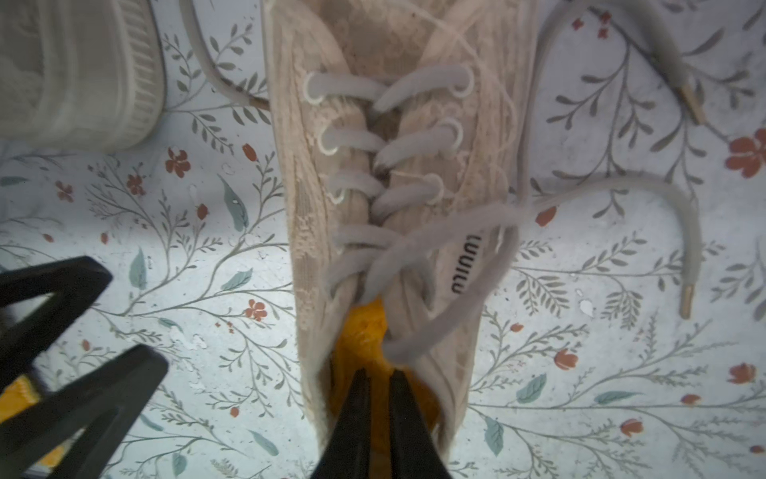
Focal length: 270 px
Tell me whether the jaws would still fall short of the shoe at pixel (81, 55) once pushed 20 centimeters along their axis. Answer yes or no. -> no
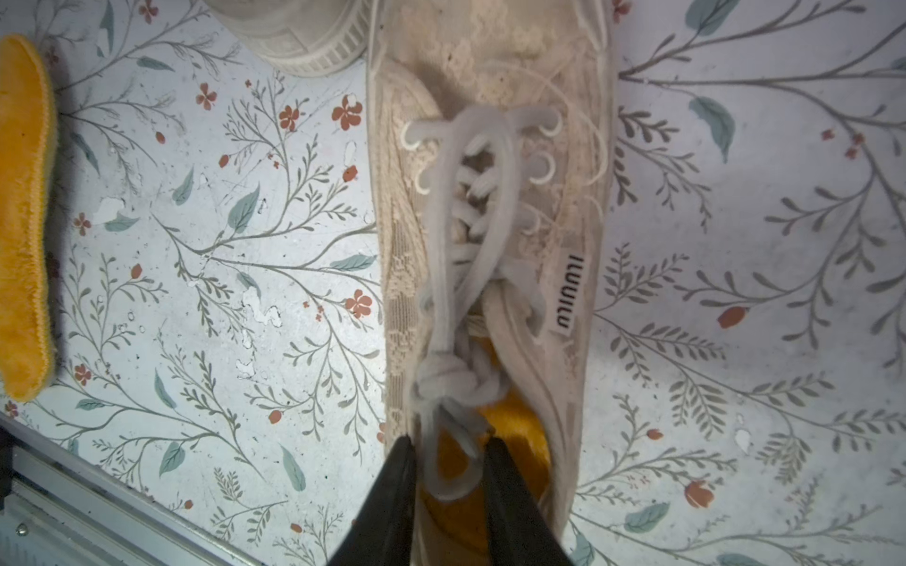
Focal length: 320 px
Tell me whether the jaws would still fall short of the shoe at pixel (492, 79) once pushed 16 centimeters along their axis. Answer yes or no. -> no
